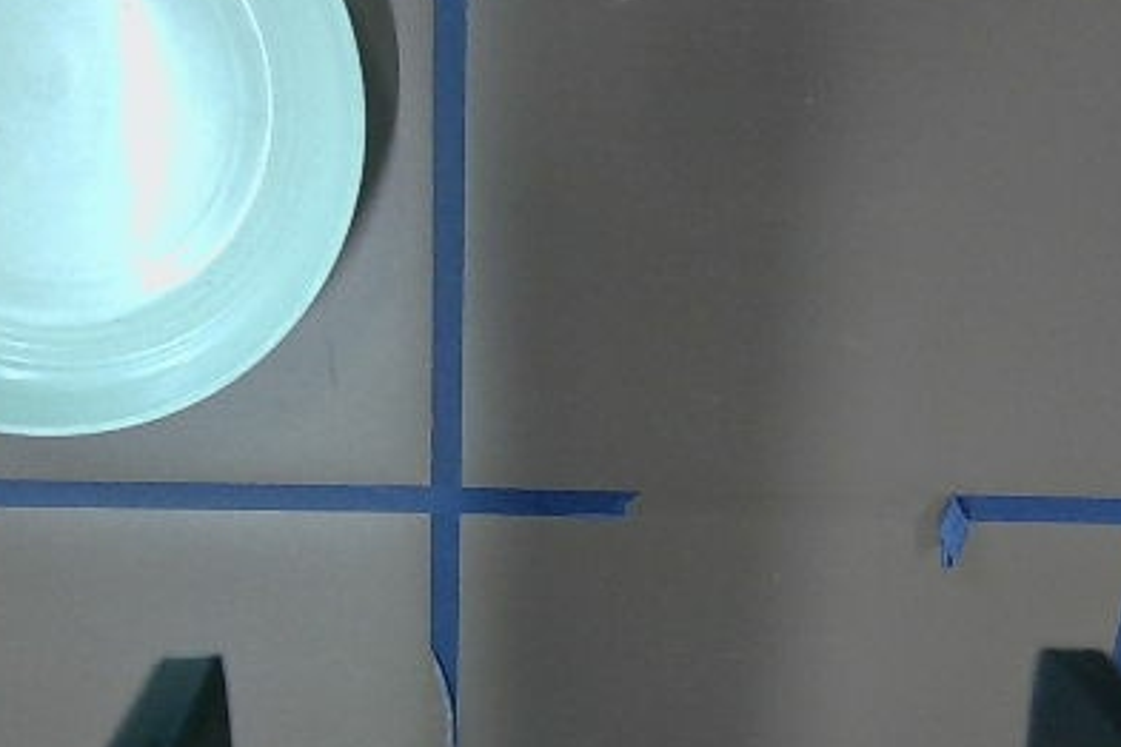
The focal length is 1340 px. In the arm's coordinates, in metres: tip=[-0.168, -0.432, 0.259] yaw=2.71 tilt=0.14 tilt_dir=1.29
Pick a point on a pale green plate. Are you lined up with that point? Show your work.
Pale green plate: pixel (4, 75)
Spot straight below the gripper: (566, 198)
Error right in the image ≈ -0.163 m
Error up in the image ≈ 0.041 m
Image right, in the arm's axes = (cos(yaw), sin(yaw)) = (cos(2.71), sin(2.71)) = (-0.908, 0.418)
Image up, in the arm's axes = (-sin(yaw), cos(yaw)) = (-0.418, -0.908)
Move = error right × image right + error up × image up = -0.163 × (-0.908, 0.418) + 0.041 × (-0.418, -0.908) = (0.131, -0.105) m
New position = tip + move = (-0.168, -0.432) + (0.131, -0.105) = (-0.037, -0.537) m
Length of the move = √(0.131² + (-0.105)²) = 0.168 m
Lined up (within 0.02 m)? 0.168 ≥ 0.02, so no
